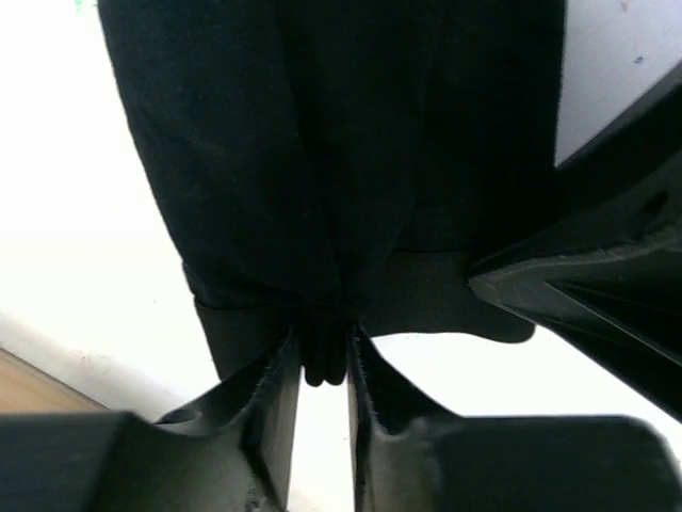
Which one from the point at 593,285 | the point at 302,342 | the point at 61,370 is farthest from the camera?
the point at 61,370

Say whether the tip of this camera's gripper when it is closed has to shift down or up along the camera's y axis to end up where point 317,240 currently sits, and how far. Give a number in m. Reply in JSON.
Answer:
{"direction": "up", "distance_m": 0.030}

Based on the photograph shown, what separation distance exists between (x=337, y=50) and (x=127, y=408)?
0.150 metres

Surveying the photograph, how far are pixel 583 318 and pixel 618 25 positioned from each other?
0.308 feet

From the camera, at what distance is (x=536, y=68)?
0.117 meters

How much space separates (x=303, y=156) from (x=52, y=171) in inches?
3.08

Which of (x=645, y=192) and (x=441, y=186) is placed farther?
(x=441, y=186)

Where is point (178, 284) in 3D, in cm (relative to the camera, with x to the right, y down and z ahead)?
(-5.9, 0.9, 14.3)

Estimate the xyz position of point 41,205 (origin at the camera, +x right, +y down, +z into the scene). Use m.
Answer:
(-0.096, -0.017, 0.128)

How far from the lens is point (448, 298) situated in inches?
5.70

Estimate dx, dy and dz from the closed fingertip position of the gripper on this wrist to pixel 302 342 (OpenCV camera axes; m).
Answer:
(-0.005, -0.001, -0.029)

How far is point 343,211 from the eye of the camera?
11.9cm

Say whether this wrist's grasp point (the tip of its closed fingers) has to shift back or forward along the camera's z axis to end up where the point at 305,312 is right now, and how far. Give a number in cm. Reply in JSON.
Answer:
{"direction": "back", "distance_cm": 2.0}

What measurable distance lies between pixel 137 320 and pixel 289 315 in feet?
0.196

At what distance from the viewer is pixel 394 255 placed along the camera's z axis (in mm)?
135

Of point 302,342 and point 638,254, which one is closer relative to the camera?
point 638,254

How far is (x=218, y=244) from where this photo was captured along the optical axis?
11.6 centimetres

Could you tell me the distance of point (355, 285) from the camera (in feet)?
0.420

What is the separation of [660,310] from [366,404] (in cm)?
6.7

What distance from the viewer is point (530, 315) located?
126mm

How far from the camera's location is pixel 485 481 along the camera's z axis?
0.100 ft

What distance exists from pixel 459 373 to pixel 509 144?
0.326 feet

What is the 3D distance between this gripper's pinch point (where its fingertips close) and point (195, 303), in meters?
0.045

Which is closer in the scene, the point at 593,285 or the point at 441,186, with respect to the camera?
the point at 593,285

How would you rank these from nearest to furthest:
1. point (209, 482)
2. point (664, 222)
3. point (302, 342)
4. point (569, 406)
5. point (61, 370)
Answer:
point (209, 482) < point (664, 222) < point (302, 342) < point (61, 370) < point (569, 406)

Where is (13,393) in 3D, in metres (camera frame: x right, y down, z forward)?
(-0.113, 0.045, 0.139)

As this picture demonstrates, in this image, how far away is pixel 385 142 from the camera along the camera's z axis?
0.115 meters
